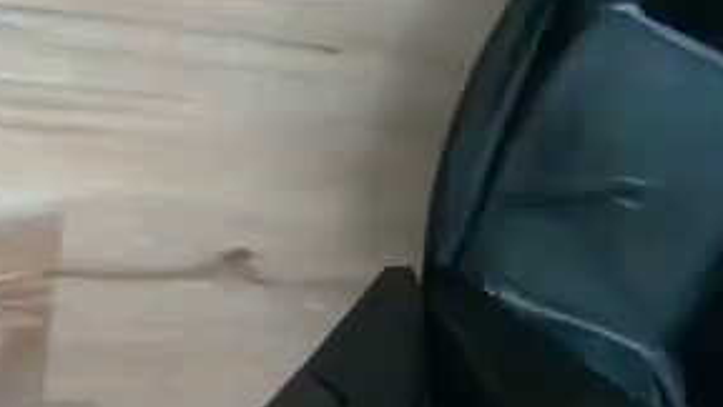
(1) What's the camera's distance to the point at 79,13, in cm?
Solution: Looks like 9 cm.
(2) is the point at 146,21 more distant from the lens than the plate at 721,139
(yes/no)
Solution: no
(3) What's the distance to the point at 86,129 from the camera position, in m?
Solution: Its depth is about 0.10 m.
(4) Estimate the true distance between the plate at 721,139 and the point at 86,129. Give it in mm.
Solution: My estimate is 98 mm.
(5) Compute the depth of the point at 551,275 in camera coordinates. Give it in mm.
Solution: Close to 128 mm.
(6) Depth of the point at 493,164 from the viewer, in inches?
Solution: Roughly 5 in from the viewpoint.
